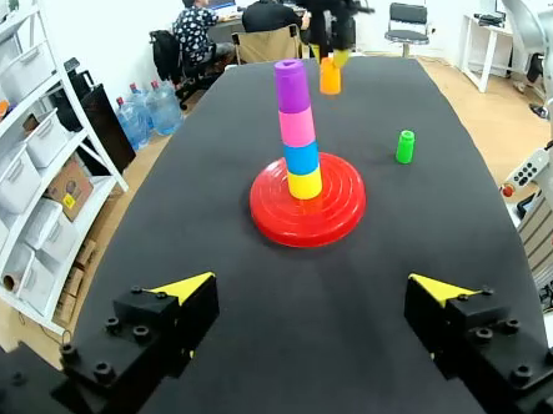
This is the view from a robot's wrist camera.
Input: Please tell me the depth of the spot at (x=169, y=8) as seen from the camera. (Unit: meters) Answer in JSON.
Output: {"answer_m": 2.228}
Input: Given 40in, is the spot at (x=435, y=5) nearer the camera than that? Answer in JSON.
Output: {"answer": false}
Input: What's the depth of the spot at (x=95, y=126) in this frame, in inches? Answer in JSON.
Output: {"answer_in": 58.7}
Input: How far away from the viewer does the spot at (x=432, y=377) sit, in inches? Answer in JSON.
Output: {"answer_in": 7.9}
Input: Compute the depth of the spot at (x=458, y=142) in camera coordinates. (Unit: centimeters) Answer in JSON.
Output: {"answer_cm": 41.9}
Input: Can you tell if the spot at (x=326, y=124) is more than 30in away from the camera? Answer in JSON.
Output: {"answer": false}
